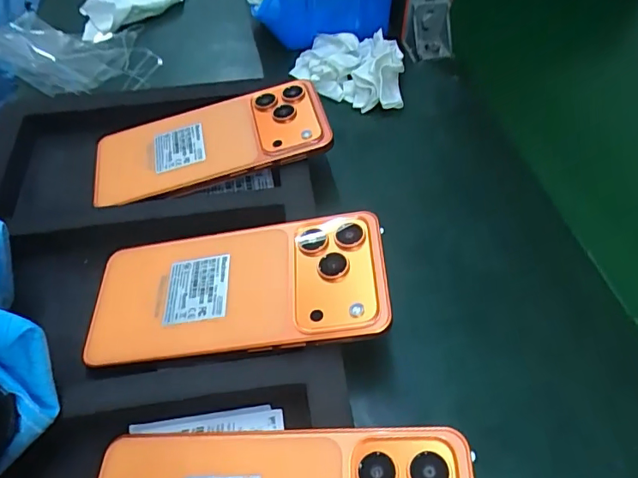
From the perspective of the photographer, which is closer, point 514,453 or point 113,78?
point 514,453

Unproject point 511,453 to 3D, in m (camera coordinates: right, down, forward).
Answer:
(0.096, 0.107, 0.243)

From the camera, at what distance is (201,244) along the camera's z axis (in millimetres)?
290

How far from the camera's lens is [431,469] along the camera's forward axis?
193mm

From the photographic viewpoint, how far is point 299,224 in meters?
0.28

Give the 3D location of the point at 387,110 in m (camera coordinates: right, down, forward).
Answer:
(0.055, -0.105, 0.399)

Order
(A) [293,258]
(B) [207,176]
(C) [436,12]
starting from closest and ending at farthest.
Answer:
1. (A) [293,258]
2. (B) [207,176]
3. (C) [436,12]

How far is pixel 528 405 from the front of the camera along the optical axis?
0.856 ft

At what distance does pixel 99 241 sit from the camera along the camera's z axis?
0.30 metres

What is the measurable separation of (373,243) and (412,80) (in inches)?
8.80

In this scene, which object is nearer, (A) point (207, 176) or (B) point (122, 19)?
(A) point (207, 176)

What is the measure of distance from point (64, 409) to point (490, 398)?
0.21 meters

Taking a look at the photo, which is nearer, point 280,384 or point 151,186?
point 280,384

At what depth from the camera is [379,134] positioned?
1.273 ft

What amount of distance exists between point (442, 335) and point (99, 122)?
29.0 centimetres

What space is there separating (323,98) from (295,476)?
300mm

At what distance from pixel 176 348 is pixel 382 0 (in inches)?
14.60

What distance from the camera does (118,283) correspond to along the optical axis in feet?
0.91

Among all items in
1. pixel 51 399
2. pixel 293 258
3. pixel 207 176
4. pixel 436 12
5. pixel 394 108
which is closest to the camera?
pixel 51 399

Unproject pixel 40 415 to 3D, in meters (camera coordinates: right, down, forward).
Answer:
(-0.125, 0.080, 0.220)

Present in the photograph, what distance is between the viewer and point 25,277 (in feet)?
0.98

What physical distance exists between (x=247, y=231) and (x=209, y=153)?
0.08 meters

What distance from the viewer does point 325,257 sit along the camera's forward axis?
0.27 m
